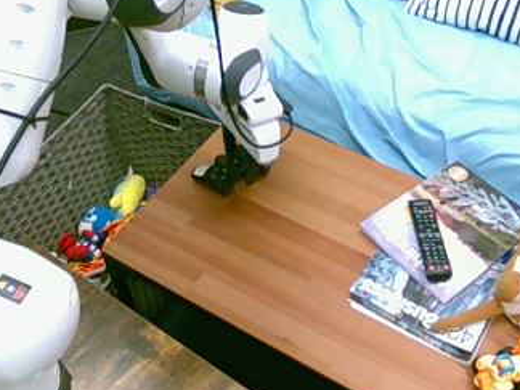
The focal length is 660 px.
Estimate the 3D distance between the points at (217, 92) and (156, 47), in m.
0.11
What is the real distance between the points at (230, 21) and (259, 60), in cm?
7.4
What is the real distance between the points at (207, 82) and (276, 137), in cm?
18.2
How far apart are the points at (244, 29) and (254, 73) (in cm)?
6.8
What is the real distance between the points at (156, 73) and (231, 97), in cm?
12.3
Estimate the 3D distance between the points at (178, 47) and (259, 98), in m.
0.17
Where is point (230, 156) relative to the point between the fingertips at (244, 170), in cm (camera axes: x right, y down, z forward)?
-2.9, -2.8, 1.1
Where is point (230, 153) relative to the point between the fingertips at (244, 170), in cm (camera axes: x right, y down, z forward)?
-2.8, -3.4, 0.6
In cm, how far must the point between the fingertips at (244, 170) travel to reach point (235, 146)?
5.0
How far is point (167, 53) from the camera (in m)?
1.00
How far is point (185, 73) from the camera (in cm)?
99.4
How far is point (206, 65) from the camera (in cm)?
98.3
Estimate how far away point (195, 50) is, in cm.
99.5
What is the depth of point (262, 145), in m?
1.11
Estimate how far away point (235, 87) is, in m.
0.98
